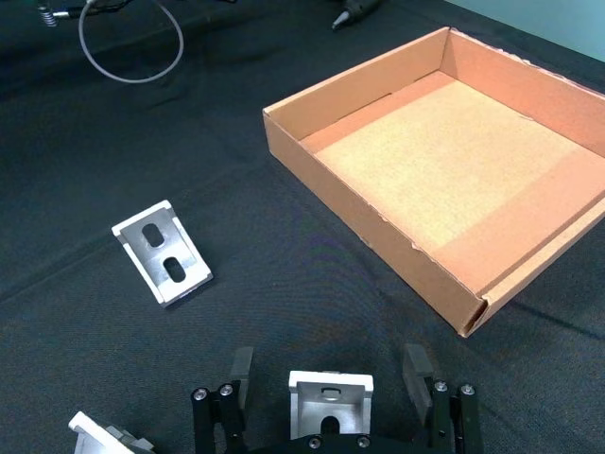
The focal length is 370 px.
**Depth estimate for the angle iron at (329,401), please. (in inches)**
7.0 inches.

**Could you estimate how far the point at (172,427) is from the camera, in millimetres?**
Approximately 185 millimetres.

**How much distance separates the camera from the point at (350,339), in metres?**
The depth is 0.208 metres.

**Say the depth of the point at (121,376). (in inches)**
7.9 inches from the camera.

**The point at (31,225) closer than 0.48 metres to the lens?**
yes

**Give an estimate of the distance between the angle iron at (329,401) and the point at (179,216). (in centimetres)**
approx 16.5 centimetres

